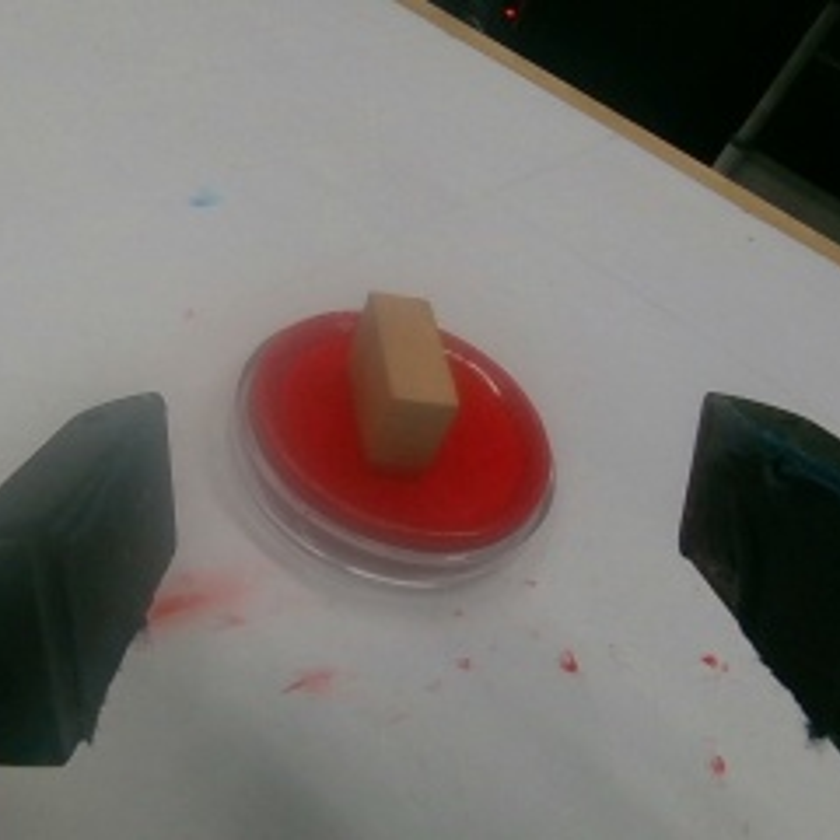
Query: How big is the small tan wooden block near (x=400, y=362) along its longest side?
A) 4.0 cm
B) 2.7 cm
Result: A
